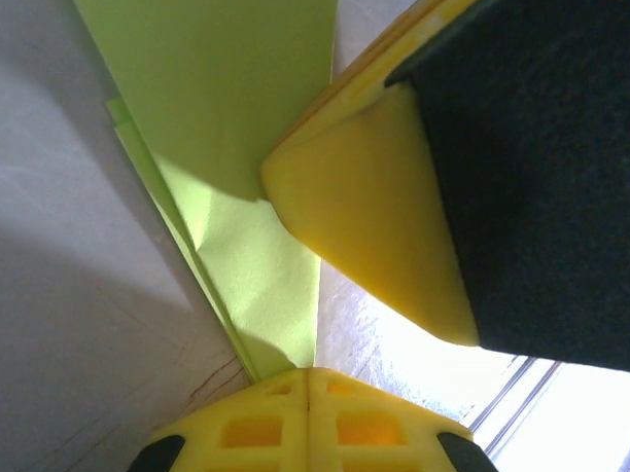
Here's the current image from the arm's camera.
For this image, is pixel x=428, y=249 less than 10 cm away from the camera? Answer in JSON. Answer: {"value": true}
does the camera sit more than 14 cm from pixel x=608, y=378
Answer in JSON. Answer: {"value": true}
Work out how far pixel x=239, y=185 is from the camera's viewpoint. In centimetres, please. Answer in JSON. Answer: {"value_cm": 6.9}
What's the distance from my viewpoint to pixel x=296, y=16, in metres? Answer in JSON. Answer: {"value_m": 0.068}
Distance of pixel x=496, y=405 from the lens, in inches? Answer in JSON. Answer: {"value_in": 7.3}
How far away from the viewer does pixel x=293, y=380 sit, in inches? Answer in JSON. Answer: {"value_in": 3.2}
